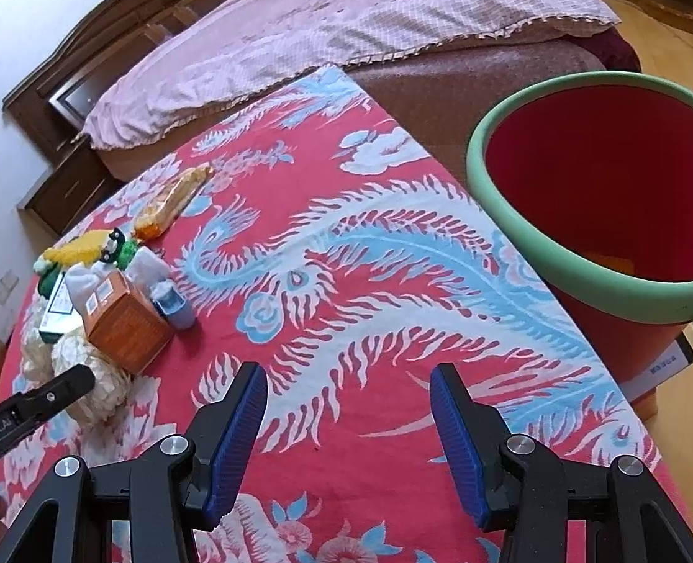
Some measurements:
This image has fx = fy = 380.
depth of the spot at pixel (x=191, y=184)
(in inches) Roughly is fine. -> Around 14 inches
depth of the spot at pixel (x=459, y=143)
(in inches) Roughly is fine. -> Around 27 inches
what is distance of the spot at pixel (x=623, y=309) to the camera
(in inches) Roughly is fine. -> Around 7 inches
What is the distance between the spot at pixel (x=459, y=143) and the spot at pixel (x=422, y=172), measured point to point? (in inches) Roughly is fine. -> Around 20 inches
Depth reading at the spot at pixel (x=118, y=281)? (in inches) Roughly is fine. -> Around 9 inches
